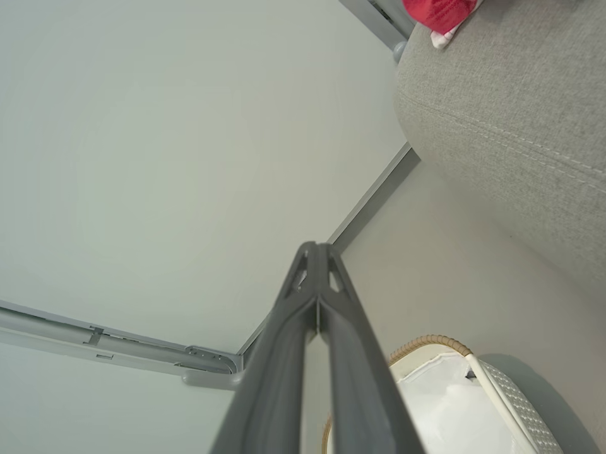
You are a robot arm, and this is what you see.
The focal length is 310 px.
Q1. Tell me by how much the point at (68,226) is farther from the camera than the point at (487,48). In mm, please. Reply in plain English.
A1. That's about 445 mm.

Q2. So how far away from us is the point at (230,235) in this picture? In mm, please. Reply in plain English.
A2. It's roughly 760 mm from the lens.

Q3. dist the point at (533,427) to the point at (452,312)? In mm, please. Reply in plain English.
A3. The distance is about 242 mm.

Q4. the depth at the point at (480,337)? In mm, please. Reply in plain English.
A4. The depth is 481 mm.

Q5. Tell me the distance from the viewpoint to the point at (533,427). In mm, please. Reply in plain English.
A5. That's 303 mm.

